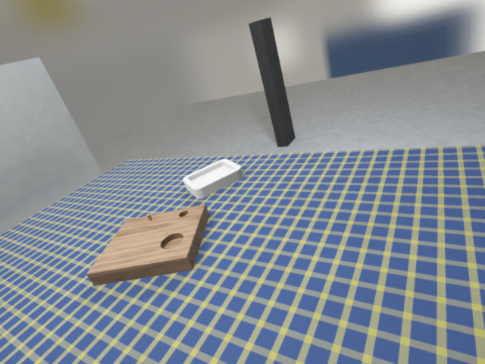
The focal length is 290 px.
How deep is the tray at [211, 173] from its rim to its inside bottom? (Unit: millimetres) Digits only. 8
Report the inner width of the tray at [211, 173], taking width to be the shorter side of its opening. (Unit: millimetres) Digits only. 50
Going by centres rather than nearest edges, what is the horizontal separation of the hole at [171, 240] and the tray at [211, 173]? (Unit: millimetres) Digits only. 156
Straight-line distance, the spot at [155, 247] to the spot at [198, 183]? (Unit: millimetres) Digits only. 154
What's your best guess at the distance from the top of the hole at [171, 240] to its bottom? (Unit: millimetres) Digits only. 7
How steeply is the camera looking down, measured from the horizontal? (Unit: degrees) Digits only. 25
